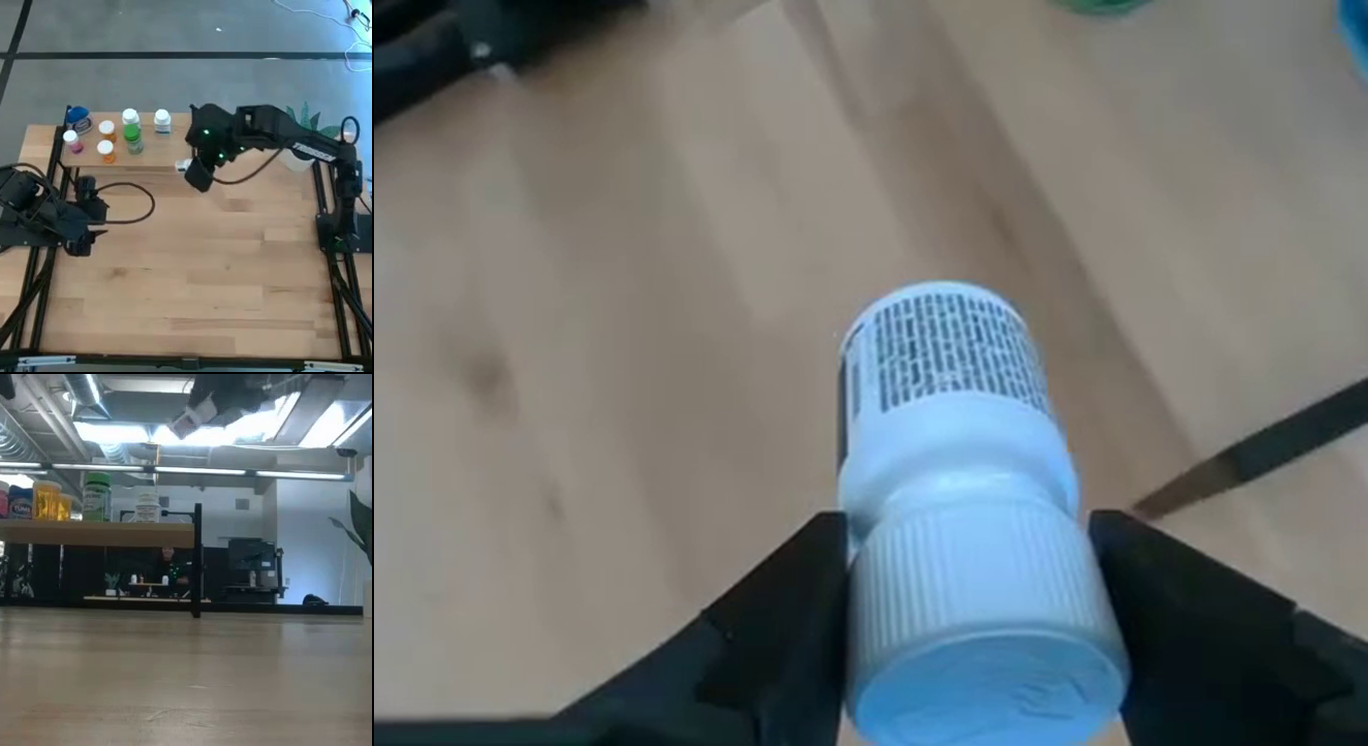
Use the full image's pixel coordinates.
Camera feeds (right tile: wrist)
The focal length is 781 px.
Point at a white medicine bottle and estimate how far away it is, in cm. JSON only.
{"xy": [952, 521], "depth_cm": 8.7}
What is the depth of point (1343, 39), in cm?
25.3
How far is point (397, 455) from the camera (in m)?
0.45
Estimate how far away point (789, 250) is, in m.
0.43
